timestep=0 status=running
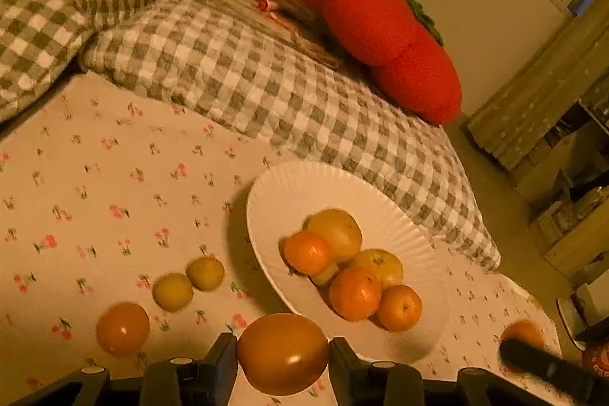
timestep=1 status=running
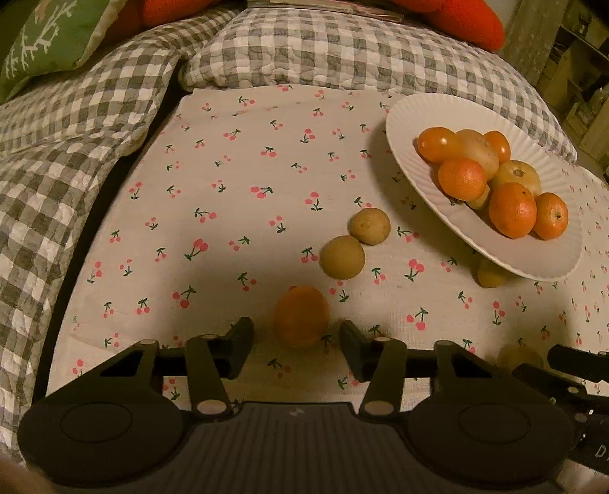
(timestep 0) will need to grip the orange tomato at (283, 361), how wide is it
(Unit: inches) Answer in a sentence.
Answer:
The orange tomato at (283, 361) is roughly 1.3 inches across.
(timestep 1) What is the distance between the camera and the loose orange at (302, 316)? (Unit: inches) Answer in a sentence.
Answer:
The camera's distance to the loose orange at (302, 316) comes out to 5.6 inches.
